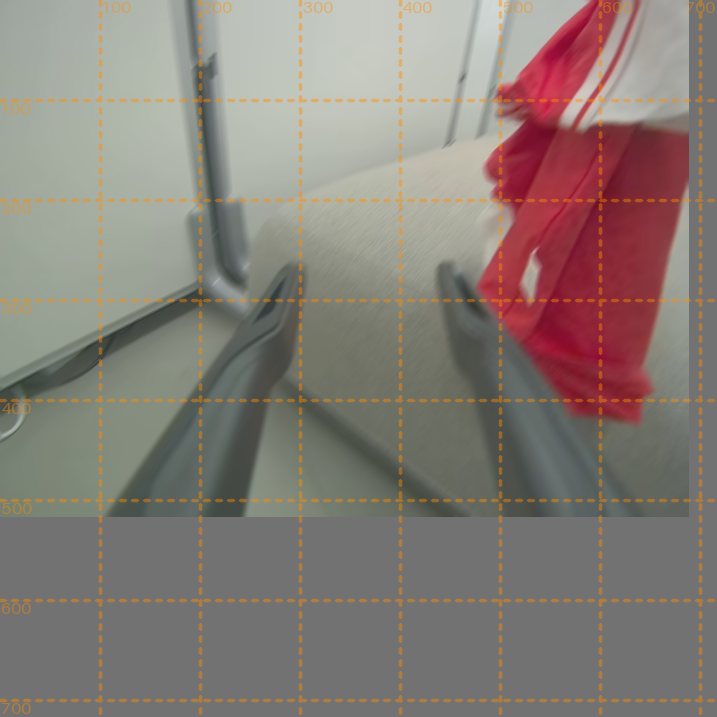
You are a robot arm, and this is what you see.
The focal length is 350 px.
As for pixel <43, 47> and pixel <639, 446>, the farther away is pixel <43, 47>.
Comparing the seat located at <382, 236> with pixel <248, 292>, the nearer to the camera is the seat located at <382, 236>.
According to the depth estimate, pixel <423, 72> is 1087 mm from the camera.
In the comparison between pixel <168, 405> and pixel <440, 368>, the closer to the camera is pixel <440, 368>.
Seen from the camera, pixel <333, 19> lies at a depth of 740 mm.
